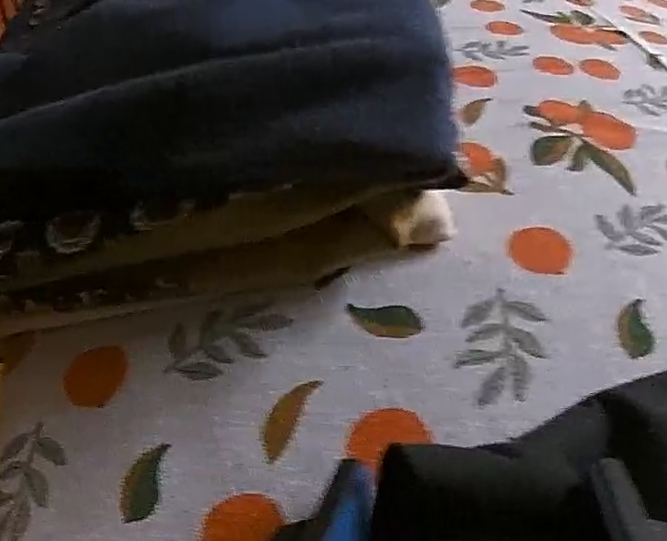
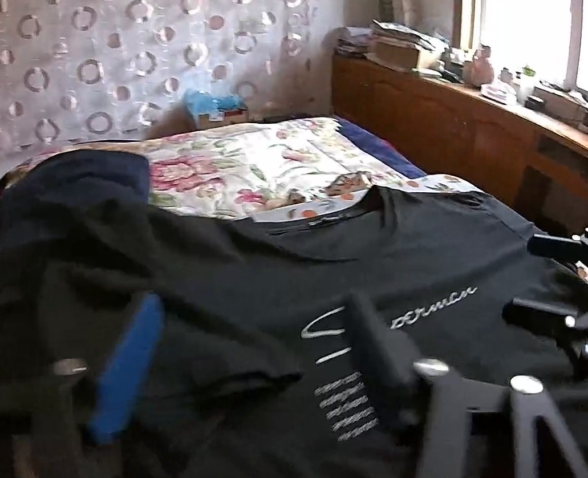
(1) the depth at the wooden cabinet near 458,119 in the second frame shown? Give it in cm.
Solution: 150.8 centimetres
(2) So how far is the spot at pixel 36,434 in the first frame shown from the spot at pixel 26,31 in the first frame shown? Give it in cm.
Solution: 16.9 centimetres
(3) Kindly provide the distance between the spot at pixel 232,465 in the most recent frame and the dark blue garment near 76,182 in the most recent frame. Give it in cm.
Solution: 28.1 centimetres
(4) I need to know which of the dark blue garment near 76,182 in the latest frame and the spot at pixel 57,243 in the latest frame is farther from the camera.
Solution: The dark blue garment near 76,182 in the latest frame
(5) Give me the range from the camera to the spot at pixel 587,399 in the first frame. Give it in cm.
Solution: 13.0 centimetres
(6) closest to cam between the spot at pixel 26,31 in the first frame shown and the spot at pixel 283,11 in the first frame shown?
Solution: The spot at pixel 283,11 in the first frame shown
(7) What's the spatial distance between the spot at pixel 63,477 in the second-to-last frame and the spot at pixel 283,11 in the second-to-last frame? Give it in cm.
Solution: 12.5 centimetres
